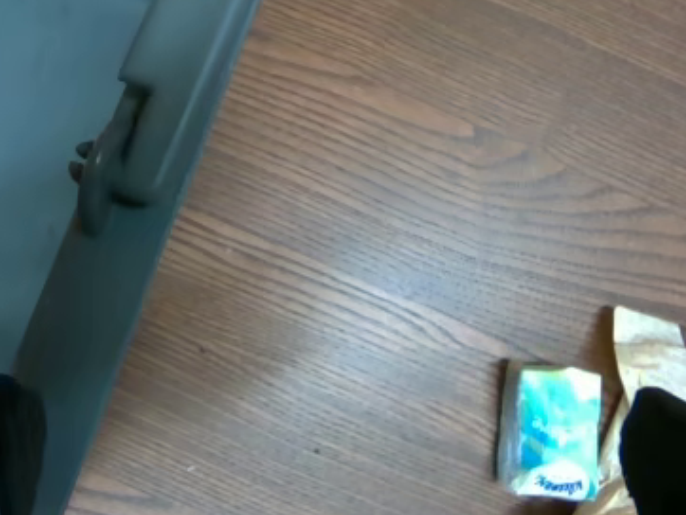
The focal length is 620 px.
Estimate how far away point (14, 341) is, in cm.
32.7
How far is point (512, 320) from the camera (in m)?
0.390
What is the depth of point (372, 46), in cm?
40.5
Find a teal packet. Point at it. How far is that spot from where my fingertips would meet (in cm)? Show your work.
Where the fingertips would meet: pixel (320, 414), depth ≈ 9.5 cm
Teal packet: pixel (554, 394), depth ≈ 35.5 cm
Forward = object depth − fingertip depth = 35.5 − 9.5 = 26.0 cm
Right of the fingertips ≈ 13.3 cm
Down from the fingertips ≈ 8.1 cm
Straight-line distance = √(forward² + right² + down²) = √(26.0² + 13.3² + 8.1²) = 30.3 cm
